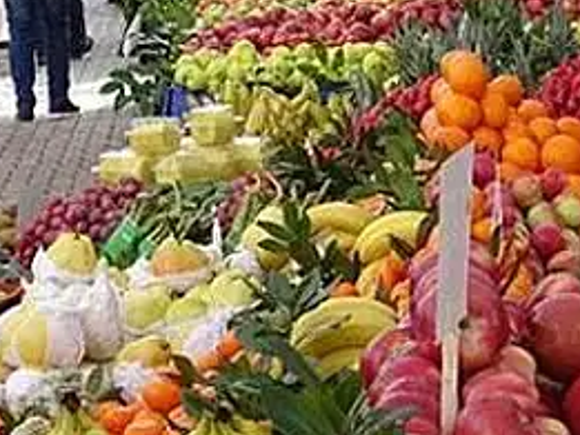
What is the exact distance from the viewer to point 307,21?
30.8 feet

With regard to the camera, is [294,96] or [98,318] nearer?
[98,318]

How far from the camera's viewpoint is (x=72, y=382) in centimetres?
383

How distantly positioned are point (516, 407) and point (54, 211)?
4363mm

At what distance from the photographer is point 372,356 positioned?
2.79 metres

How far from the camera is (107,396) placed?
3.86 meters

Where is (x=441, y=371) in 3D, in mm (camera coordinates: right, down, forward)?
(181, 185, 2520)

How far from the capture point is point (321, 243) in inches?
166

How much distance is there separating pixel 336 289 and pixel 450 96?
2.04 m

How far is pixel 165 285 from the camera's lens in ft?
14.2

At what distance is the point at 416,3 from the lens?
371 inches

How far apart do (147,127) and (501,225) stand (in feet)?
10.6

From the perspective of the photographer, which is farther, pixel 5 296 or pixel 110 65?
pixel 110 65

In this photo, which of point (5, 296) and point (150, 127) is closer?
point (5, 296)

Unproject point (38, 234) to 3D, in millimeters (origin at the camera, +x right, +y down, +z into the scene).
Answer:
(-775, 51, 6586)

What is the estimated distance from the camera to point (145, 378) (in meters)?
3.75

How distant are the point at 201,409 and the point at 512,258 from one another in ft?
3.04

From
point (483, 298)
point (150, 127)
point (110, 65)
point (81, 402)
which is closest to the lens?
point (483, 298)

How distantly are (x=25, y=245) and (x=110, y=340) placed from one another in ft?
8.36

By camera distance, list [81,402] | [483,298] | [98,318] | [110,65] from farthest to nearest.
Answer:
1. [110,65]
2. [98,318]
3. [81,402]
4. [483,298]

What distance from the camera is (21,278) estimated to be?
18.9ft

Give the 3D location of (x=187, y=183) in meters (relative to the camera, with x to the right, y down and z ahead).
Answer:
(-0.30, -0.10, 6.19)

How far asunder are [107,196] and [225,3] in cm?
458
